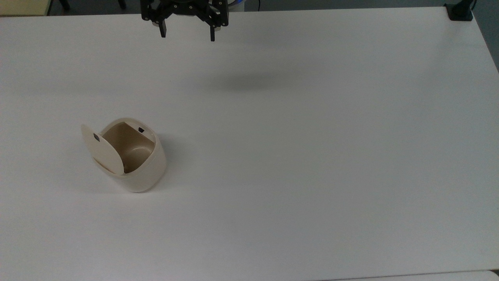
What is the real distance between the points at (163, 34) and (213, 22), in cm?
10.5
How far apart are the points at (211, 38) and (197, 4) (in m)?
0.083
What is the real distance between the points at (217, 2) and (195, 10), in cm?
4.0
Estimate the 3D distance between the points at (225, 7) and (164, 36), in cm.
13.5
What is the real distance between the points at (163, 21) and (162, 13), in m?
0.049
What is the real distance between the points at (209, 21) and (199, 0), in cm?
4.7
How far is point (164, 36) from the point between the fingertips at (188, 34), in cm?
4.5
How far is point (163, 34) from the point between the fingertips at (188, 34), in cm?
4.5
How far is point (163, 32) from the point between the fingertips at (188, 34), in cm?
4.6
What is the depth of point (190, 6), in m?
0.577
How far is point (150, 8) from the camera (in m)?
0.620
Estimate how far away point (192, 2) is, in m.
0.581
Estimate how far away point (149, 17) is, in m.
0.613
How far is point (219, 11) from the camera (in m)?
0.595
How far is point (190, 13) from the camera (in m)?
0.603
